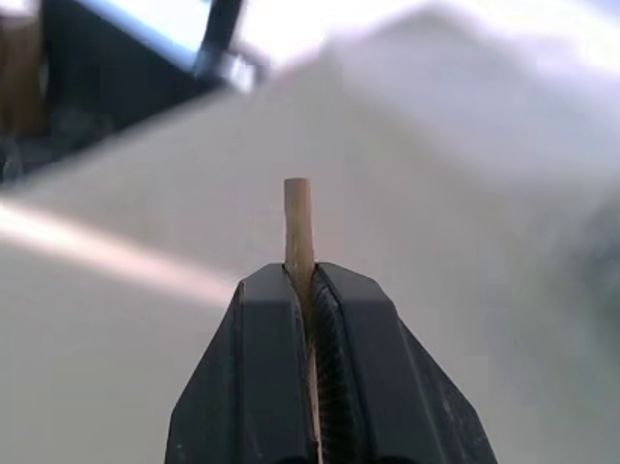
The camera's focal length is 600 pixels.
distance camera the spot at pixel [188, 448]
About 6.3 centimeters.
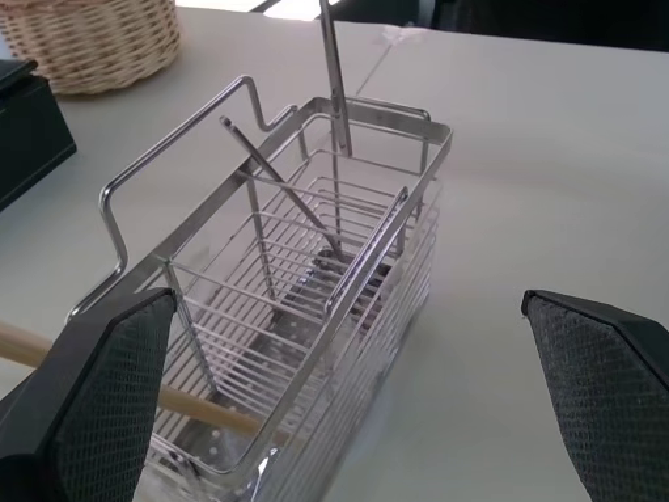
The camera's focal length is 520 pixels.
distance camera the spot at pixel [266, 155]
About 24.5 centimeters.
